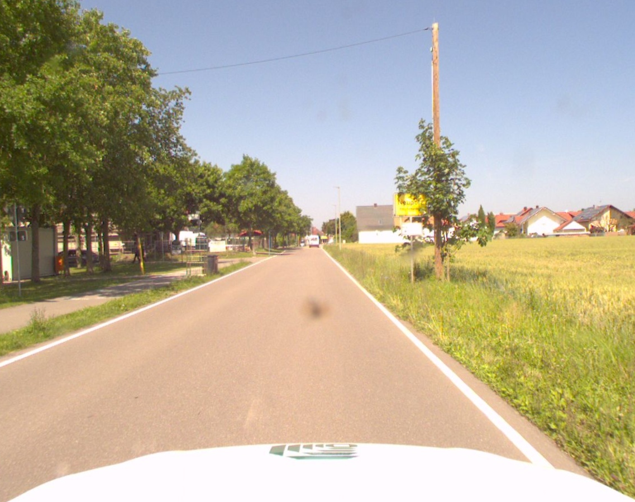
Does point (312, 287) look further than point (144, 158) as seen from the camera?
No

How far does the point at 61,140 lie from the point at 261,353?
9.35 m

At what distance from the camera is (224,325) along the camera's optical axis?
10003 millimetres

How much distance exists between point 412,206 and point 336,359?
350 inches

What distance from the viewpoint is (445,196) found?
14.6m

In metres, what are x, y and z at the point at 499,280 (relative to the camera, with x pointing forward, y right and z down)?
(12.44, 4.13, 0.65)

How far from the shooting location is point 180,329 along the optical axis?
9.62m

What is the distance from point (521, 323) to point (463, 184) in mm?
7236

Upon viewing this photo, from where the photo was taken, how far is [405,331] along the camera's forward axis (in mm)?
8920

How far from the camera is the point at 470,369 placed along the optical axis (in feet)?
20.9

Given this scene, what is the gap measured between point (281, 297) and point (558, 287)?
7.43 meters

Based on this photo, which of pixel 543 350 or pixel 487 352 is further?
pixel 487 352

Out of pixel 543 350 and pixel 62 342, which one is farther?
pixel 62 342

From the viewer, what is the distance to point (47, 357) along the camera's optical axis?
23.8 feet

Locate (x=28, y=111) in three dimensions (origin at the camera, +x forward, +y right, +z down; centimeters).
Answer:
(1321, -717, -343)

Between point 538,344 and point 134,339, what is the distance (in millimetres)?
5977

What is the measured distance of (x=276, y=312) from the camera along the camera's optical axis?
11.6 m

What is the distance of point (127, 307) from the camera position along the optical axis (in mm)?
12975

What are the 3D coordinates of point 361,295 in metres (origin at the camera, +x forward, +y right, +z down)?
(15.21, 1.21, 1.20)

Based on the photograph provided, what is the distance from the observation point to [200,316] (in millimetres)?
11263

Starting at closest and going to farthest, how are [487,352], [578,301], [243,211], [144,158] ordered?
[487,352], [578,301], [144,158], [243,211]

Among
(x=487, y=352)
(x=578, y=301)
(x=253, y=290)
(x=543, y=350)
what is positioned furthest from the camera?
(x=253, y=290)

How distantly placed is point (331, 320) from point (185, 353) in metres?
3.62
